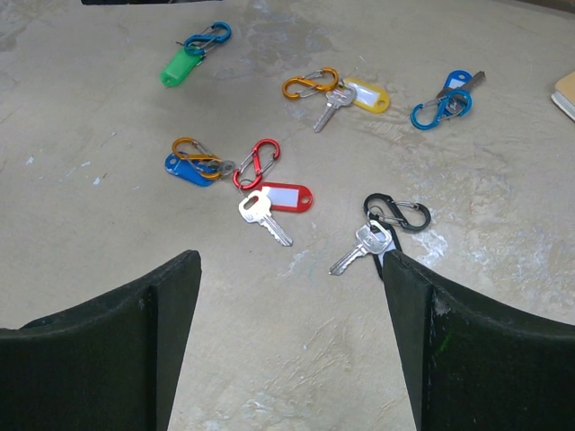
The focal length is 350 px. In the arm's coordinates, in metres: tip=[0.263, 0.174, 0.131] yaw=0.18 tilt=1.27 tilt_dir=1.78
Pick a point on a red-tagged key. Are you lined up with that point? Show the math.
Red-tagged key: at (294, 197)
Where the gripper would land if it went straight down: (306, 299)
Gap right in the picture: about -0.008 m
Gap up in the picture: about 0.080 m
Picture right, in the arm's axes = (cos(yaw), sin(yaw)) = (cos(0.18), sin(0.18)) = (0.984, 0.179)
Picture up, in the arm's axes = (-sin(yaw), cos(yaw)) = (-0.179, 0.984)
Move = gap right * picture right + gap up * picture up = -0.008 * (0.984, 0.179) + 0.080 * (-0.179, 0.984) = (-0.022, 0.077) m
Target = tip + move = (0.263, 0.174) + (-0.022, 0.077) = (0.241, 0.251) m
Length of the move = sqrt((-0.022)^2 + 0.077^2) = 0.080 m
Lined up (within 0.02 m)? 0.080 >= 0.02, so no
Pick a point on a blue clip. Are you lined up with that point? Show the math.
Blue clip: at (196, 44)
Where the gripper would land if it went straight down: (306, 299)
Gap right in the picture: about -0.103 m
Gap up in the picture: about 0.244 m
Picture right, in the arm's axes = (cos(yaw), sin(yaw)) = (cos(0.18), sin(0.18)) = (0.984, 0.179)
Picture up, in the arm's axes = (-sin(yaw), cos(yaw)) = (-0.179, 0.984)
Move = gap right * picture right + gap up * picture up = -0.103 * (0.984, 0.179) + 0.244 * (-0.179, 0.984) = (-0.145, 0.222) m
Target = tip + move = (0.263, 0.174) + (-0.145, 0.222) = (0.118, 0.396) m
Length of the move = sqrt((-0.145)^2 + 0.222^2) = 0.265 m
Lined up (within 0.02 m)? 0.265 >= 0.02, so no
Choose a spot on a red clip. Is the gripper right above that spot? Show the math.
Red clip: at (254, 157)
Where the gripper would land if it went straight down: (306, 299)
Gap right in the picture: about -0.041 m
Gap up in the picture: about 0.116 m
Picture right, in the arm's axes = (cos(yaw), sin(yaw)) = (cos(0.18), sin(0.18)) = (0.984, 0.179)
Picture up, in the arm's axes = (-sin(yaw), cos(yaw)) = (-0.179, 0.984)
Move = gap right * picture right + gap up * picture up = -0.041 * (0.984, 0.179) + 0.116 * (-0.179, 0.984) = (-0.061, 0.107) m
Target = tip + move = (0.263, 0.174) + (-0.061, 0.107) = (0.202, 0.281) m
Length of the move = sqrt((-0.061)^2 + 0.107^2) = 0.123 m
Lined up (within 0.02 m)? 0.123 >= 0.02, so no
